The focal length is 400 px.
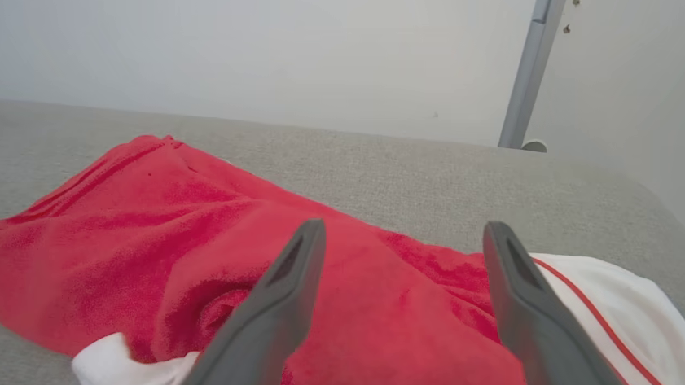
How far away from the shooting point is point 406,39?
53.1cm

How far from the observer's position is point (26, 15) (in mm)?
580

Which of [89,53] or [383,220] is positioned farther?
[89,53]

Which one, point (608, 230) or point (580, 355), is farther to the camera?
point (608, 230)

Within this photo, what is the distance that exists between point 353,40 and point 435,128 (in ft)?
0.556

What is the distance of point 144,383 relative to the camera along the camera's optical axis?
17.8cm

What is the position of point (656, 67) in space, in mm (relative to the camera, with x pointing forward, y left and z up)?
(504, -437, 177)

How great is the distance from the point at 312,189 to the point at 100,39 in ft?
1.357

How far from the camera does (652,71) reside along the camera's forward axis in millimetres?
508

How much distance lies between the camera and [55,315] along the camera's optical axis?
219 mm

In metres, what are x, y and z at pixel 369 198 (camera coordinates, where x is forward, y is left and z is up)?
(0.366, -0.025, -0.005)

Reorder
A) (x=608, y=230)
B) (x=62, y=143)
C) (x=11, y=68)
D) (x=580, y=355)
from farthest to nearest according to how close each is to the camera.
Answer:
(x=11, y=68)
(x=62, y=143)
(x=608, y=230)
(x=580, y=355)

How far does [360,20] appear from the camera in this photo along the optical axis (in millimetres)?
527

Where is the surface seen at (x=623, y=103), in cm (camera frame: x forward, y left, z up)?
(53.5, -40.9, 13.1)

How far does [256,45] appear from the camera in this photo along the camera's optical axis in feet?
1.842

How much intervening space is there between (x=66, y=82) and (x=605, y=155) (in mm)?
808

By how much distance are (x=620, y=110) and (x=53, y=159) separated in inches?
27.41

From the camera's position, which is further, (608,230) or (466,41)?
(466,41)

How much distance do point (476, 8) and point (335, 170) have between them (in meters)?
0.293

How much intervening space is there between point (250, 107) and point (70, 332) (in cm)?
43.5

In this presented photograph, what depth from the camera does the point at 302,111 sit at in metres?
0.601

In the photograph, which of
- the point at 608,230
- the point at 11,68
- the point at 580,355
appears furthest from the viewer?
the point at 11,68

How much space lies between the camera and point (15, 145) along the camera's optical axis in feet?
1.464
